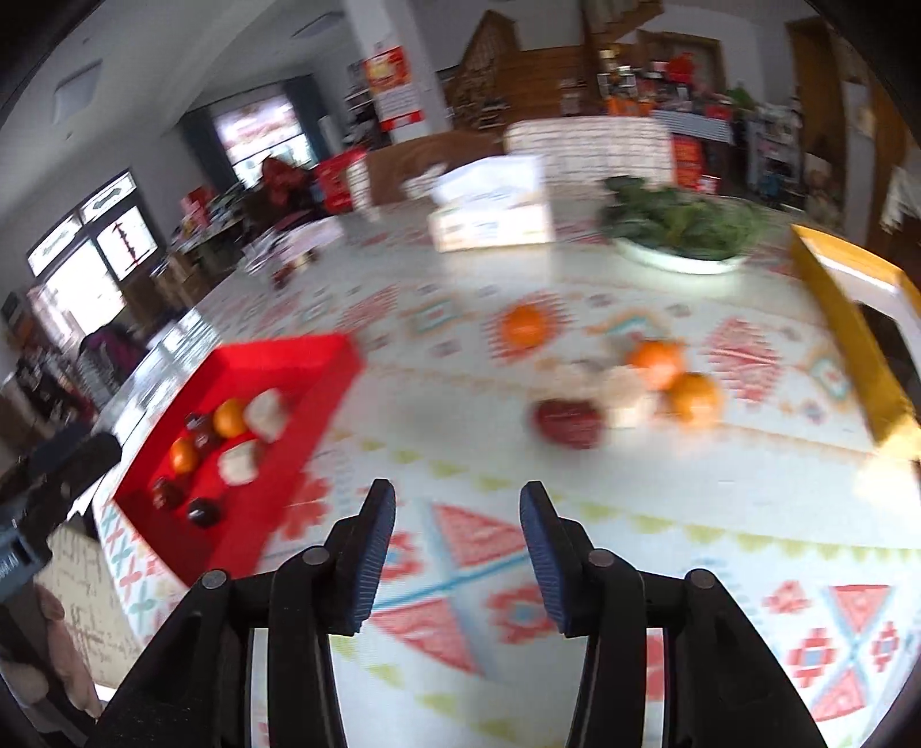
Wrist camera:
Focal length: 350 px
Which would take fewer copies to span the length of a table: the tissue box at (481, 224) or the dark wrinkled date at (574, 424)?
the tissue box
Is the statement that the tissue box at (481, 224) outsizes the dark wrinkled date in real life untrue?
no
